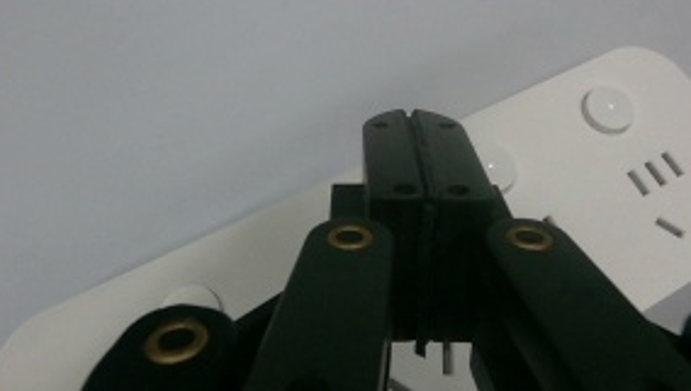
**Pixel (154, 76) — depth?
A. 18.5 centimetres
B. 30.6 centimetres**
A. 18.5 centimetres

**What's the z-distance of pixel (431, 207) from the camera?
A. 4.7 centimetres
B. 24.9 centimetres
C. 8.1 centimetres
D. 14.2 centimetres**
C. 8.1 centimetres

**What's the range from the camera to pixel (178, 343)?
A. 6.2 centimetres
B. 1.8 centimetres
C. 2.7 centimetres
D. 4.1 centimetres**
A. 6.2 centimetres

**What's the length of the vector from pixel (551, 292) to pixel (178, 343)?
A. 6.7 centimetres
B. 10.0 centimetres
C. 4.5 centimetres
D. 14.9 centimetres**
C. 4.5 centimetres

**Quick one: depth of pixel (551, 292)?
A. 1.4 centimetres
B. 6.4 centimetres
C. 3.9 centimetres
D. 2.3 centimetres**
B. 6.4 centimetres

